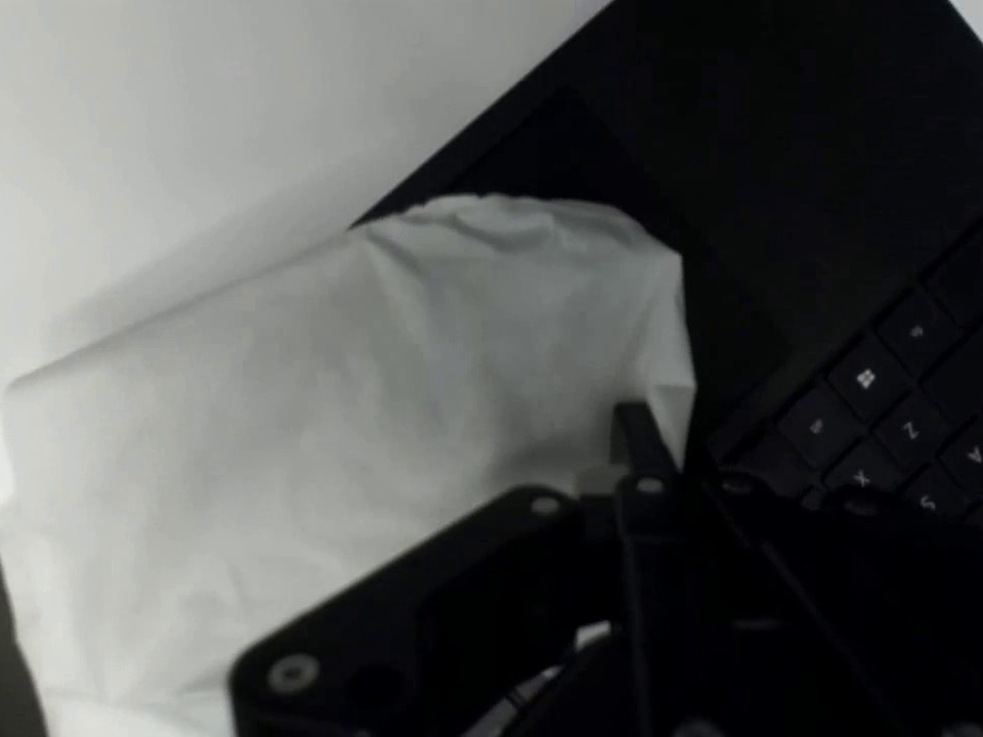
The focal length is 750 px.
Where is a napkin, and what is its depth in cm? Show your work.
Position in the image: (310, 440)
Opposite edges: (12, 605), (684, 309)
Size in pixels = √((684 - 12)² + (605 - 309)²) = 734 px
True size ≈ 15.9 cm
Depth = focal length · true size / size in pixels = 750 · 15.9 / 734 = 16.2 cm
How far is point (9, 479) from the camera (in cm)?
18.1
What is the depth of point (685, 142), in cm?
19.6
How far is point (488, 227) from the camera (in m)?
0.168
